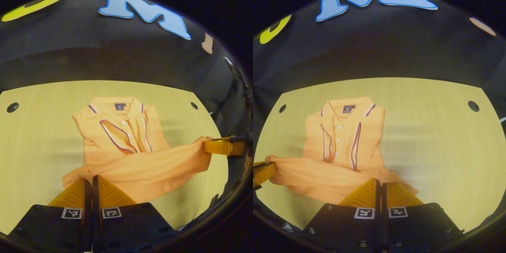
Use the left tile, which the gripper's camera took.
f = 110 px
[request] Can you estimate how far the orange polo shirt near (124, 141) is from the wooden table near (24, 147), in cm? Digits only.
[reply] 29.4
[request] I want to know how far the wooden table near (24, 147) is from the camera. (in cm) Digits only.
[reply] 21.2
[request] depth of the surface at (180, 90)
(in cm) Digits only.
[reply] 60.3
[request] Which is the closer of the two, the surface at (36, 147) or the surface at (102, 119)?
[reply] surface at (36, 147)
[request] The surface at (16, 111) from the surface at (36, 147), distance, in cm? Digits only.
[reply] 22.1
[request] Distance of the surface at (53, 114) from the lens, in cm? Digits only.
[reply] 31.0
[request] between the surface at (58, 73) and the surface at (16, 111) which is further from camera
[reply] surface at (58, 73)
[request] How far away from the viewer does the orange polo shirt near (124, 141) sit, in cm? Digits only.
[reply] 31.3
